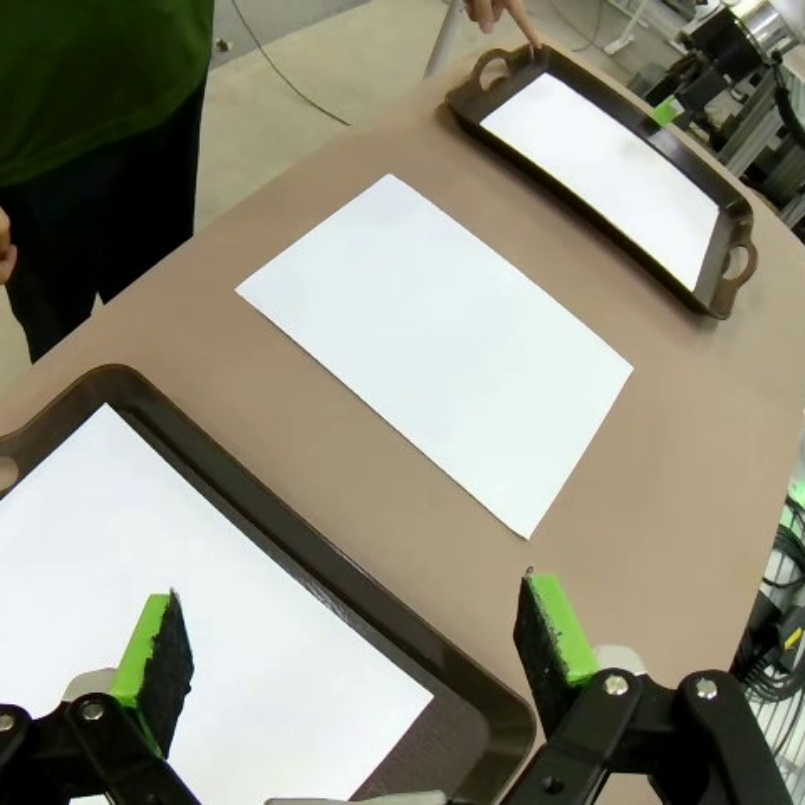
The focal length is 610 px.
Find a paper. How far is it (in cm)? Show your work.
Location: (500, 386)
Edge pixels: (317, 227), (581, 456)
Apparent size = √((581 - 317)² + (456 - 227)²) = 349 px
True size ≈ 29.6 cm
Depth = focal length × true size / apparent size = 610 × 29.6 / 349 = 51.7 cm
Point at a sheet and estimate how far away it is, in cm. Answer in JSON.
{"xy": [549, 121], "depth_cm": 64.6}
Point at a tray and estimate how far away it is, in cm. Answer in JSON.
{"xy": [472, 101], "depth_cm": 62.1}
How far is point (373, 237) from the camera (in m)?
0.517
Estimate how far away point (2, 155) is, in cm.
49.0
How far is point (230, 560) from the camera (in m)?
0.379
